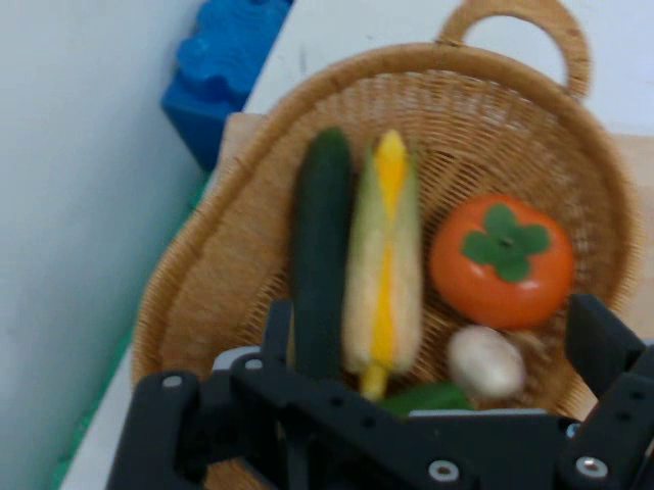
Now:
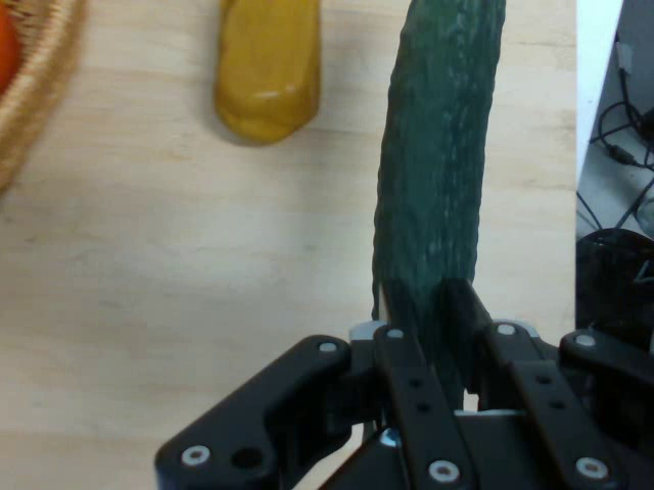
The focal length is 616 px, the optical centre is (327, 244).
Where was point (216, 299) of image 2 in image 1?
out of view
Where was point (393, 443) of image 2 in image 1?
on the gripper
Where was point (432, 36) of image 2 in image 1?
out of view
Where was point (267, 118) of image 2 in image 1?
out of view
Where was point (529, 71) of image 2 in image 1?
out of view
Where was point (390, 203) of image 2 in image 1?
out of view
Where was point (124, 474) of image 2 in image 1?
out of view
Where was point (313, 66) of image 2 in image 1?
out of view
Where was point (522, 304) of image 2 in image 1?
out of view
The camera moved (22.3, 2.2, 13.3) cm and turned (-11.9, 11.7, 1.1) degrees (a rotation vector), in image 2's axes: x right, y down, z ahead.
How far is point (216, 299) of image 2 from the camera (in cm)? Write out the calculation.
Same point in image 1: out of view, so can't triangulate
Estimated depth: about 32.0 cm
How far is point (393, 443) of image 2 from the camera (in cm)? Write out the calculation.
Same point in image 1: it moves with the camera, so can't triangulate
Estimated depth: about 11.0 cm
